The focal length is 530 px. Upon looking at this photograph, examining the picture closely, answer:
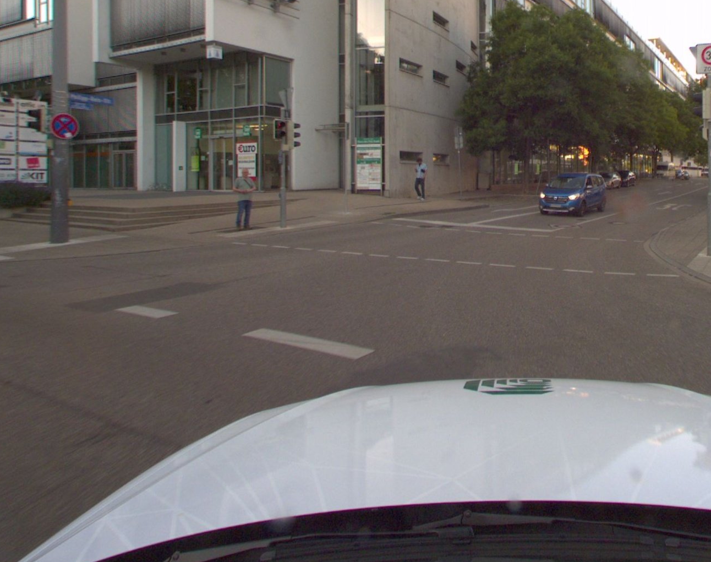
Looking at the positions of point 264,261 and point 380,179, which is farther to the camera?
point 380,179

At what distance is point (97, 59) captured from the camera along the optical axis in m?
28.8

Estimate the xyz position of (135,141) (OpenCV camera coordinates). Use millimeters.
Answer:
(-11660, -7783, 32682)

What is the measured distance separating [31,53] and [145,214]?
2351cm

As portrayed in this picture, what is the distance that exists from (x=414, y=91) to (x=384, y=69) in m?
1.83

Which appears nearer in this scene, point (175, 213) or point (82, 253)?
point (82, 253)

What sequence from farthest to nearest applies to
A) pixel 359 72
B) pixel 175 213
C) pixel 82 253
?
pixel 359 72, pixel 175 213, pixel 82 253

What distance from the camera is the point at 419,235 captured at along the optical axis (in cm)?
1485

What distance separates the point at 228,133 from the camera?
28230mm

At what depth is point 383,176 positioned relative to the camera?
2455cm

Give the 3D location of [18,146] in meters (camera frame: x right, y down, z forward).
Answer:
(-11.35, -4.88, 21.97)

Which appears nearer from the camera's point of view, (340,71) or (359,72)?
(359,72)

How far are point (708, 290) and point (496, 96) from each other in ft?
67.2

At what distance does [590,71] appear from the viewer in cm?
2359

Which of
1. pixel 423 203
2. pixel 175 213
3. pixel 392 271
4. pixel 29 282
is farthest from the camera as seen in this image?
pixel 423 203

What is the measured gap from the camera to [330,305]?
711 centimetres

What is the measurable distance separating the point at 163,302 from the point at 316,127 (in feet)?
69.2

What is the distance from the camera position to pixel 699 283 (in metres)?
6.96

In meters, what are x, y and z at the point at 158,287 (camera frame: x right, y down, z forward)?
(-2.76, 0.01, 9.11)

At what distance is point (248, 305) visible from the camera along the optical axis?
295 inches

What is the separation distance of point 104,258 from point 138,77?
2150 cm

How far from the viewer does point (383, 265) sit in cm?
1007

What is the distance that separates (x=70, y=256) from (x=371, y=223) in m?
7.74
